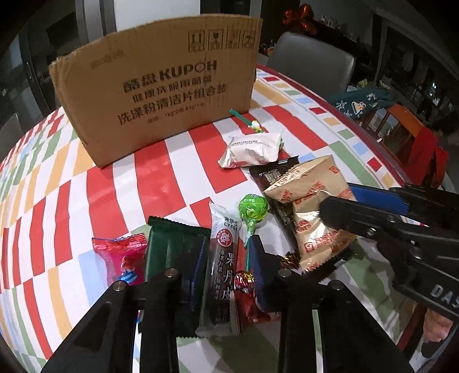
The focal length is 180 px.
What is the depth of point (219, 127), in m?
0.23
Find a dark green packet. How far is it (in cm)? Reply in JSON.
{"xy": [172, 252], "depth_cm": 11.9}
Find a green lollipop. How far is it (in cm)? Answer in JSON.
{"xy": [252, 209], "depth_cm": 14.1}
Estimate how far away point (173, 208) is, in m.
0.16
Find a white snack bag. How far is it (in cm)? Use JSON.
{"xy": [252, 149], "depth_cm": 16.2}
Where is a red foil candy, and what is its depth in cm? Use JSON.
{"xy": [247, 290], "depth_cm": 11.4}
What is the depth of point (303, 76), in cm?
56.7
